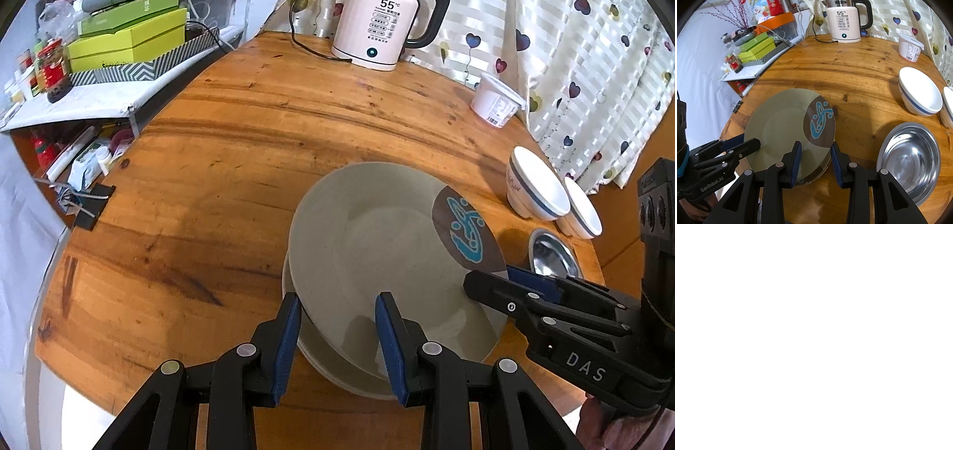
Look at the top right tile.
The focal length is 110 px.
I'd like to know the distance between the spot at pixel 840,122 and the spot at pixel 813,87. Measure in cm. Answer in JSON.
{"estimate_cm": 11}

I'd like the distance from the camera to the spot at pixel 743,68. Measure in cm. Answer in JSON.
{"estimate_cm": 54}

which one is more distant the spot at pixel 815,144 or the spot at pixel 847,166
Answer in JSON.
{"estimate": "spot at pixel 815,144"}

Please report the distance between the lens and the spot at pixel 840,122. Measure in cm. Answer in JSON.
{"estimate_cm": 18}

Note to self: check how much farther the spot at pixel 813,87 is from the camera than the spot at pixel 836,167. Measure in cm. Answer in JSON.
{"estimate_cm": 16}

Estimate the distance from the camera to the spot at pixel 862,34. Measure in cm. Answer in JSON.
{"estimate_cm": 41}

